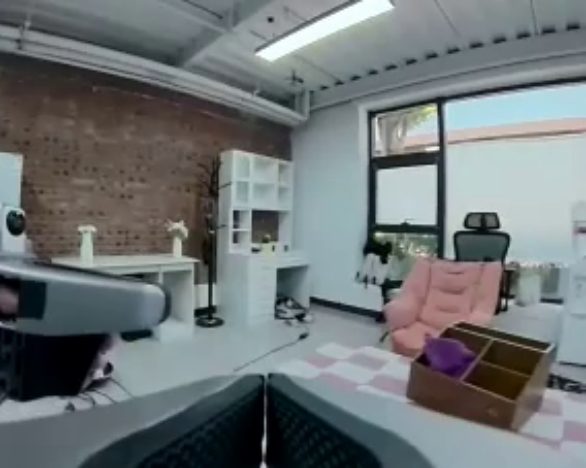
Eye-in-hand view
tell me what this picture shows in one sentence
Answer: a robot gripper's view of a bright room with a brick wall, white desks and shelves, a pink armchair by a big window, and a wooden divided box with something purple in it on a checkered tablecloth.
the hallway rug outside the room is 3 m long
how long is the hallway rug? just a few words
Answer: 3 m long
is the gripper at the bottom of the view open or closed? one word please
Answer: closed
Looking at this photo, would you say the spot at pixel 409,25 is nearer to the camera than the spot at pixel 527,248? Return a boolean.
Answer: True
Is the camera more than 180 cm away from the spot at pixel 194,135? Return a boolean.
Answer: True
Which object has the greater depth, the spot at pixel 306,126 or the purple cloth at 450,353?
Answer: The spot at pixel 306,126.
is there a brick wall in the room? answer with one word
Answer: yes
